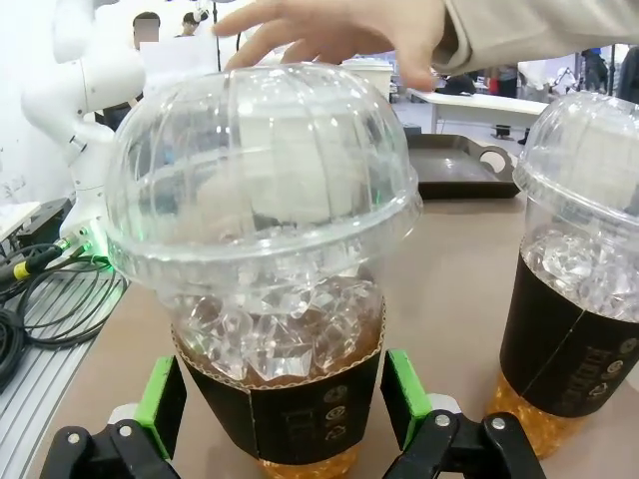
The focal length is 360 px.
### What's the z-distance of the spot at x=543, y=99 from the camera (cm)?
~413.6 cm

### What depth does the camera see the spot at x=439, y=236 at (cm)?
~37.5 cm

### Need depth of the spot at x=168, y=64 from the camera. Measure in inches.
~72.1 in

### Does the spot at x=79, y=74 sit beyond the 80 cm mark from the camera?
no

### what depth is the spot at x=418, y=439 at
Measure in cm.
~8.3 cm

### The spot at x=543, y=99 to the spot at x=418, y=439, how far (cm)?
~557.0 cm

